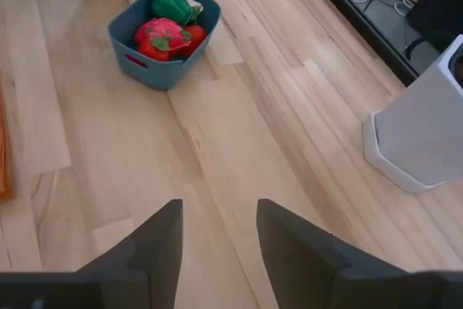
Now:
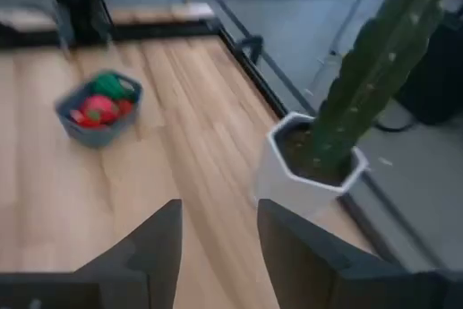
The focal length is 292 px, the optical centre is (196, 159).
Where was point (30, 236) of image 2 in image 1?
[96, 209]
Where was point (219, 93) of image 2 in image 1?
[301, 21]
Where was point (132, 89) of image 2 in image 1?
[199, 7]
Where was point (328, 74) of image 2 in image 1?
hidden
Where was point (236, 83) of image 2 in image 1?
[319, 9]
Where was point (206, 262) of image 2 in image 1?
hidden
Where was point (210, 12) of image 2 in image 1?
out of view
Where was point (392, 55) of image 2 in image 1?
out of view
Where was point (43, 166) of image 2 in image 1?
[96, 112]
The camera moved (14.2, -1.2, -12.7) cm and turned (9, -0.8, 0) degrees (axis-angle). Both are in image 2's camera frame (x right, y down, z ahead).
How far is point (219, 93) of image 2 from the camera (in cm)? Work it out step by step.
Same point in image 1: (301, 21)
Lens distortion: small
With the camera's turn undone = (301, 21) rotated by (-9, 0.8, 0) degrees = (299, 73)
Disparity in x = 299 - 219 = 80 px
Pixels from centre = 299 - 196 = 103 px
Depth = (focal length * move right - pixels from centre * move ahead) / disparity = (292 * 14.2 - 103 * (-12.7)) / 80 = (4146.4 - (-1308.1)) / 80 = 5454.5 / 80 = 68.2 cm
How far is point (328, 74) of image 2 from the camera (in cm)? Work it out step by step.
Same point in image 1: hidden, so can't triangulate
Depth: about 232.3 cm
